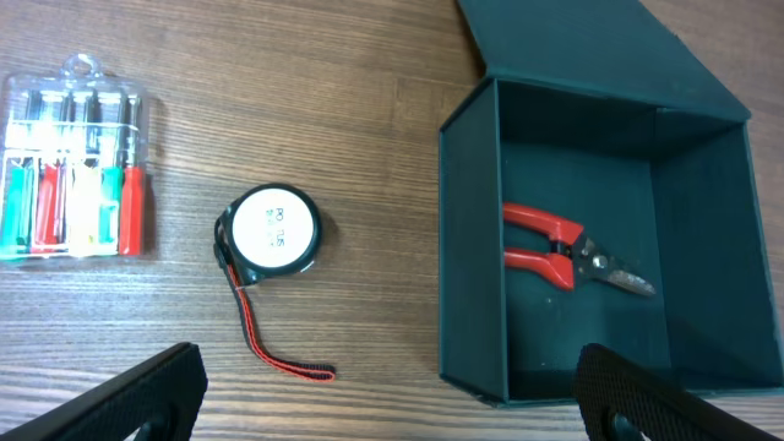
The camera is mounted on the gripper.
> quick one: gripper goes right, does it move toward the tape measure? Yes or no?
No
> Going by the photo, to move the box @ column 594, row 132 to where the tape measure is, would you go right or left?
left
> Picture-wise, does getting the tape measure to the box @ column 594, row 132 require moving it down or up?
up
